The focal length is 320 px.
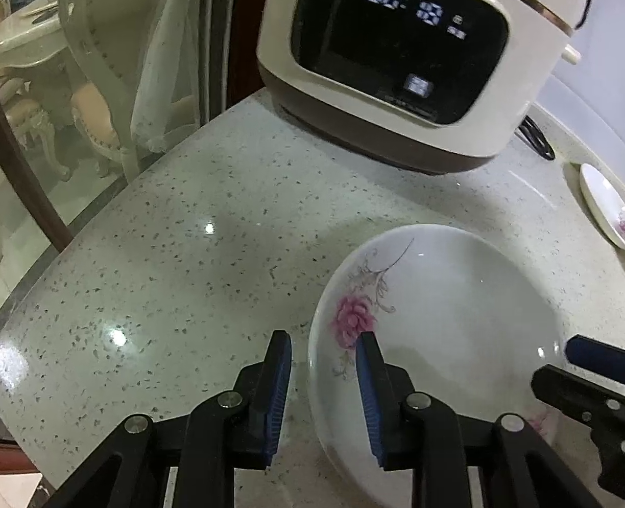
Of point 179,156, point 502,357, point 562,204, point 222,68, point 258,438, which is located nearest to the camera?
point 258,438

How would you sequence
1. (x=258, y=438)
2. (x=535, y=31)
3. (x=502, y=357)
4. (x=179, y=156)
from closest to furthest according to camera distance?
(x=258, y=438) < (x=535, y=31) < (x=502, y=357) < (x=179, y=156)

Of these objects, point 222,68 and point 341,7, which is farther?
point 222,68

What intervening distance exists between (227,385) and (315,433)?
0.137ft

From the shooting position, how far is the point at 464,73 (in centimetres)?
11.7

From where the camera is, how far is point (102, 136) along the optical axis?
2.012 ft

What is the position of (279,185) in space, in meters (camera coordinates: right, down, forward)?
(-0.019, -0.039, 0.177)

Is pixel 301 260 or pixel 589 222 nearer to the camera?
pixel 301 260

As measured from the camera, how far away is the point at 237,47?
12.01 inches

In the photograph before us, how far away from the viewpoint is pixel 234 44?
0.990ft

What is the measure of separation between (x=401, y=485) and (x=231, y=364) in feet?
0.294

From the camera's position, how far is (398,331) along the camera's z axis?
0.470 feet

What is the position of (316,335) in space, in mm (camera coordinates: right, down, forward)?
(1, 33, 125)

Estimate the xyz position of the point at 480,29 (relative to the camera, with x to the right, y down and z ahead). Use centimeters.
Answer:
(7.4, -10.0, 9.7)

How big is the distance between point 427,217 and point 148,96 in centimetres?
48.5

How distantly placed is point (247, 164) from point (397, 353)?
0.135 metres

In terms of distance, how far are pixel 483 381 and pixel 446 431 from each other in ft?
0.326

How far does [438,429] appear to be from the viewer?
6.1 cm

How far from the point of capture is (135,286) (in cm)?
13.1

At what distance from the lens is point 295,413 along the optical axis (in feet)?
0.391

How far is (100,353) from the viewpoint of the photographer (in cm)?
11.2

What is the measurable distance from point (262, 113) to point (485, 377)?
222 millimetres

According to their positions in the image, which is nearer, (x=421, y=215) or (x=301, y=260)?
(x=301, y=260)
